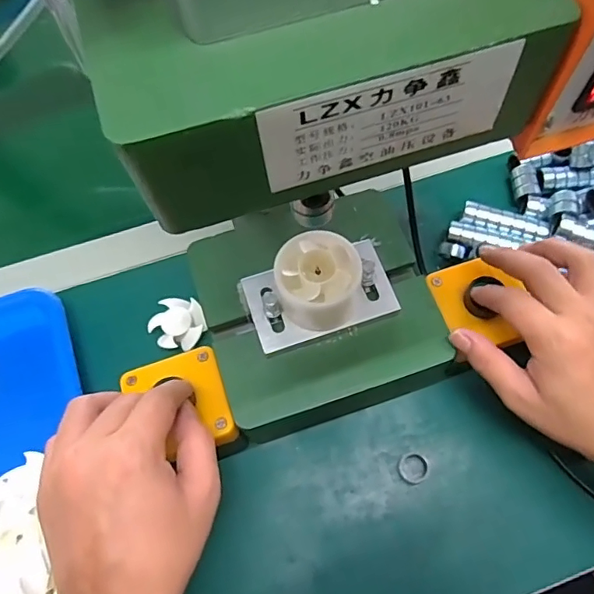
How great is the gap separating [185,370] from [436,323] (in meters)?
0.179

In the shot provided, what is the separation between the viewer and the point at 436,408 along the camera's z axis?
374 millimetres

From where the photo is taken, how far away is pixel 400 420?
14.79 inches

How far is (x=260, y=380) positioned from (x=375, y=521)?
0.442 ft

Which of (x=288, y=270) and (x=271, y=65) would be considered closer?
(x=271, y=65)

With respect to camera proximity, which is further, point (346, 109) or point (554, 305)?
point (554, 305)

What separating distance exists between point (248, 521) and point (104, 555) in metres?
0.130

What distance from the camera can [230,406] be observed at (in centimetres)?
33.3

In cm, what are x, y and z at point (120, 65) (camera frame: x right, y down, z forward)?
(-4.2, -5.5, 12.7)

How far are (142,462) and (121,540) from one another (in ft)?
0.120

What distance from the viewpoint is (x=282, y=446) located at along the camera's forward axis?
0.369 meters

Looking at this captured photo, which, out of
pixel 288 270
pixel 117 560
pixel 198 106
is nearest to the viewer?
pixel 198 106

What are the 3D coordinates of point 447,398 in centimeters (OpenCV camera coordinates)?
(11.7, 8.0, 37.6)

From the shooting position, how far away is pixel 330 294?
12.57 inches

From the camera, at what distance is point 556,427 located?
0.295 metres

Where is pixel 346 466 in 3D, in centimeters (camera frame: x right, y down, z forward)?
(3.7, 12.9, 36.5)

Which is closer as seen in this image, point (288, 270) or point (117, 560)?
point (117, 560)

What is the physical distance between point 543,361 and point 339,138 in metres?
0.223

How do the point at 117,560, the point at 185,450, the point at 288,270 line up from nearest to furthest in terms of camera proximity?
the point at 117,560, the point at 185,450, the point at 288,270

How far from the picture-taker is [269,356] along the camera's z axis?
0.341 m

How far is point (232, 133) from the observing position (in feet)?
0.405

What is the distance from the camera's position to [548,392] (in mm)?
291

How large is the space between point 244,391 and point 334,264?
10.5 cm
